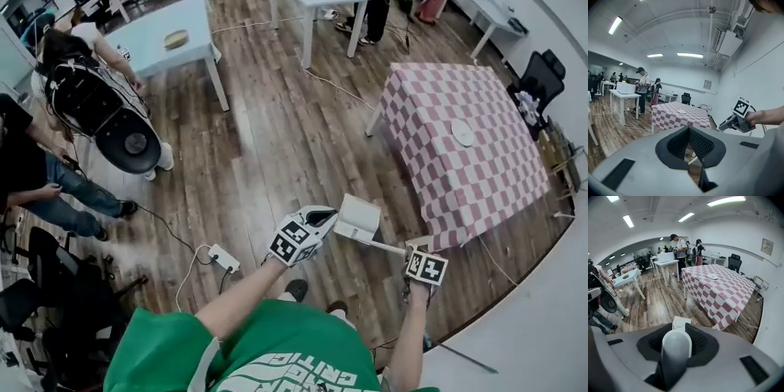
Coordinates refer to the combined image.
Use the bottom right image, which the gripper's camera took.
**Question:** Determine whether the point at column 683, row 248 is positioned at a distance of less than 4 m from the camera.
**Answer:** yes

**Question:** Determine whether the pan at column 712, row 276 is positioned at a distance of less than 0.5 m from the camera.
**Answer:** no

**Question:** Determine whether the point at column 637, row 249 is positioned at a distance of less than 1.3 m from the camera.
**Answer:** no

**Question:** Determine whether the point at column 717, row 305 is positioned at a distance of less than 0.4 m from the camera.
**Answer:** no

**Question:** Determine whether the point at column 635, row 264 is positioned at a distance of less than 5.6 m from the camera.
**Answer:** yes

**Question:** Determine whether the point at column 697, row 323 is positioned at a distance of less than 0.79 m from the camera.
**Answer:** no

